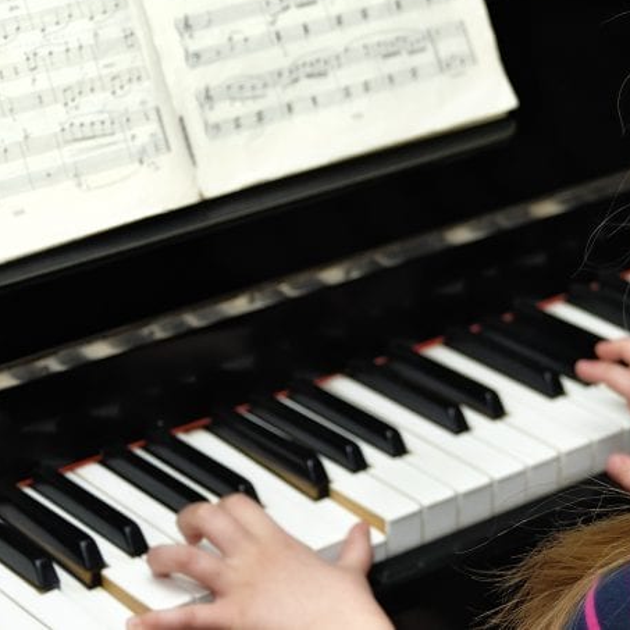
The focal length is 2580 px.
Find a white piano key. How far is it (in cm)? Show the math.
Location: (442, 442)
Edges: (331, 378), (529, 490)
Apparent size = √((529 − 331)² + (490 − 378)²) = 227 px
True size ≈ 13.3 cm
Distance = focal length × true size / apparent size = 2580 × 13.3 / 227 = 151.2 cm
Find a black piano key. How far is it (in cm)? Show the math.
Location: (348, 417)
Edges: (291, 385), (406, 451)
Apparent size = √((406 − 291)² + (451 − 385)²) = 133 px
True size ≈ 7.9 cm
Distance = focal length × true size / apparent size = 2580 × 7.9 / 133 = 153.2 cm
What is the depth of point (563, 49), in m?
1.69
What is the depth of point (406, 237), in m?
1.64
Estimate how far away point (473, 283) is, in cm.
167.6
